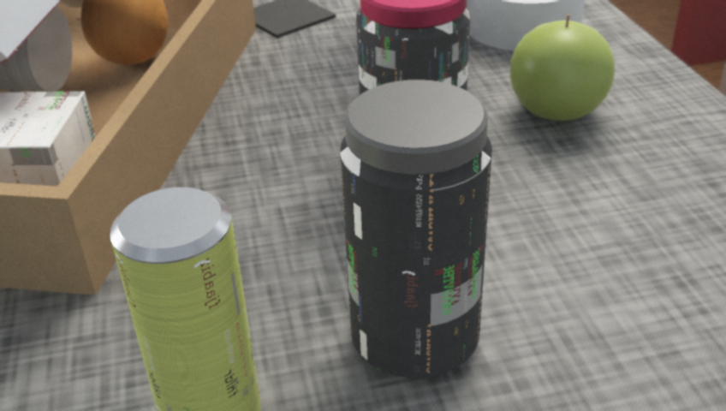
Question: Tell me if the can at 187,300 is farther away than the spot at 313,99. (yes/no)
Answer: No

Question: Tell me if the jar at 415,224 is farther away than the tile at 289,16. (yes/no)
Answer: No

Question: Tell me if the spot at 69,277 is farther away than the spot at 235,253. (yes/no)
Answer: Yes

Question: Tell me if the spot at 44,256 is farther away than the spot at 453,187. (yes/no)
Answer: Yes

Question: Tell me if the spot at 169,122 is farther away than the spot at 404,146. (yes/no)
Answer: Yes

Question: Give an estimate of the distance between the jar at 415,224 and the spot at 404,146.
Answer: 4.1 centimetres

